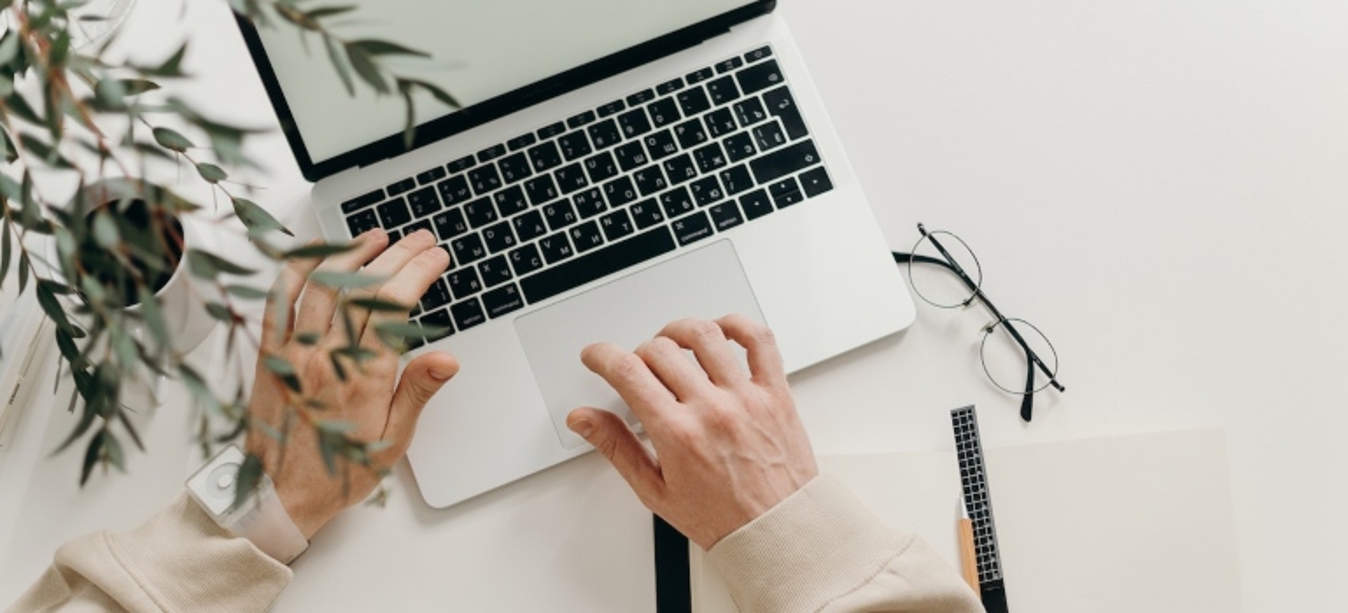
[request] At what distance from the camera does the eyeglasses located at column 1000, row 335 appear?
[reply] Looks like 100.9 cm.
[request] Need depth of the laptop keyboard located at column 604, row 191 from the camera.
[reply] The camera is 98.6 cm from the laptop keyboard located at column 604, row 191.
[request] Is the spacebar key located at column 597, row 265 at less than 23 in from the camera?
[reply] No
